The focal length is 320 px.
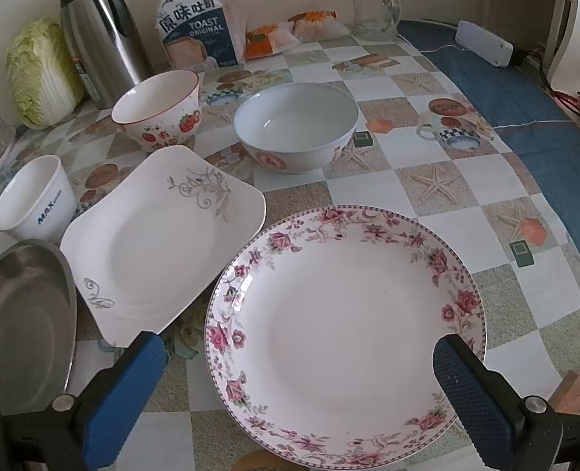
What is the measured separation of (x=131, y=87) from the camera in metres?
0.472

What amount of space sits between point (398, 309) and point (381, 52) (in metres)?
0.434

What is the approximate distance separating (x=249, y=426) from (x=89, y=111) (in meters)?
0.597

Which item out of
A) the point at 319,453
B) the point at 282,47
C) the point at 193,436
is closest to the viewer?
the point at 319,453

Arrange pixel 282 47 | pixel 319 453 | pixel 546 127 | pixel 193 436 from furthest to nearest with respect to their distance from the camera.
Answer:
pixel 282 47 → pixel 546 127 → pixel 193 436 → pixel 319 453

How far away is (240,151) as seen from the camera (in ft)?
1.123

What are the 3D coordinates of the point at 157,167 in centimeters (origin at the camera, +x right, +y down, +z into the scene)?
(-13.8, -7.1, 31.1)

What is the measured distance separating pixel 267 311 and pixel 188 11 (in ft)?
1.479

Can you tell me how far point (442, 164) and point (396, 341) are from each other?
0.190 metres

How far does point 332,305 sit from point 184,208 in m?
0.168

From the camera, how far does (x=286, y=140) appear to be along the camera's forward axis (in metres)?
0.304

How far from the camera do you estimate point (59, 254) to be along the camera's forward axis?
0.250 metres

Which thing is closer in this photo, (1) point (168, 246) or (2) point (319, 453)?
(2) point (319, 453)

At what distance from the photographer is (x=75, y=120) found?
484mm

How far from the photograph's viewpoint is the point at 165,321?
208 millimetres

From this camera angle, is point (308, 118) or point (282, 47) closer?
point (308, 118)

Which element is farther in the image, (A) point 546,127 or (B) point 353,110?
(A) point 546,127

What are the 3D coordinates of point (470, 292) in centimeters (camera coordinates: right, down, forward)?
(12.1, 3.8, 19.0)

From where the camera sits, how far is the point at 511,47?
38.3cm

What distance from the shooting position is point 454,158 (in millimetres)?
298

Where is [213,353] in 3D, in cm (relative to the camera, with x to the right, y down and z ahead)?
(-4.8, 7.4, 19.1)

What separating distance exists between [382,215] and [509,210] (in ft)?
0.456

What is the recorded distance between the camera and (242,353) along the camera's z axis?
0.207 metres
